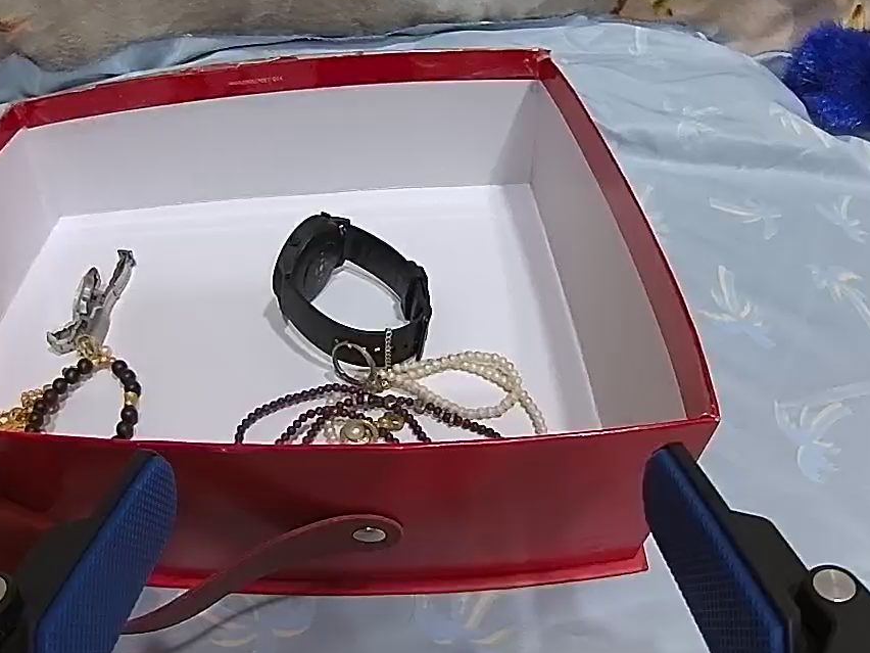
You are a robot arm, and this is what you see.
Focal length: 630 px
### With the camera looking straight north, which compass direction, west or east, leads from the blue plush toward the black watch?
west

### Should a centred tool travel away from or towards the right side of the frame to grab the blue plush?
towards

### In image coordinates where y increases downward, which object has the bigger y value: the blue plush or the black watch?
the black watch

